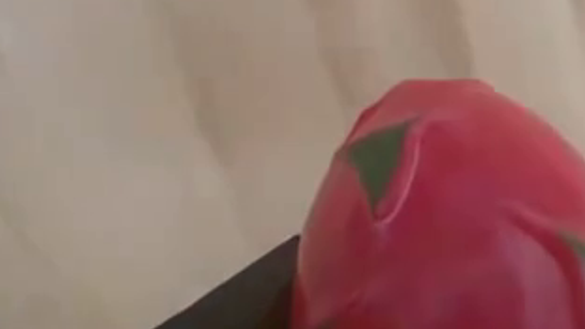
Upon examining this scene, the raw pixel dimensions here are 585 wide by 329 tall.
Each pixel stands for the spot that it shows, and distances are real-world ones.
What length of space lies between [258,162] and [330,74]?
0.04m

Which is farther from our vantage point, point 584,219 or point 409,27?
point 409,27

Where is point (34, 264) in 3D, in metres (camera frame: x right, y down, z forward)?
(-0.080, 0.031, 0.210)

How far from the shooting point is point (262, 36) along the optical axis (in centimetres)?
19.9

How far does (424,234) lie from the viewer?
7.1cm

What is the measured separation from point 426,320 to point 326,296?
1.3 cm

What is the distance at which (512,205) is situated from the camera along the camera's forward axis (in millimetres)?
70

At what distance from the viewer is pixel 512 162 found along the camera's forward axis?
0.243 ft

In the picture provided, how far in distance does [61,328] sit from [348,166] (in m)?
0.17

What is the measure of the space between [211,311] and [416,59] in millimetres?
149

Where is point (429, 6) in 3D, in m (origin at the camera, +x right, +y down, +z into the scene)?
(0.047, -0.054, 0.202)

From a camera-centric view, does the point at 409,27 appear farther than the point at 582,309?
Yes

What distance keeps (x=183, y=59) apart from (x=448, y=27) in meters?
0.09

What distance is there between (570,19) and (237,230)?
141 millimetres

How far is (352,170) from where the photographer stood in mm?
80

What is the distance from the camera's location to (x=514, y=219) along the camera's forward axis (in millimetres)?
69

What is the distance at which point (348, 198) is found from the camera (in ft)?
0.26

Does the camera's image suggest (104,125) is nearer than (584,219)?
No

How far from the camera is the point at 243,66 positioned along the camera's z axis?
0.20 meters

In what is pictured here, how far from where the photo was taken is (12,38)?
19.3cm

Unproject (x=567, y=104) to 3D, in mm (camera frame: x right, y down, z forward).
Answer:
(103, -23, 216)
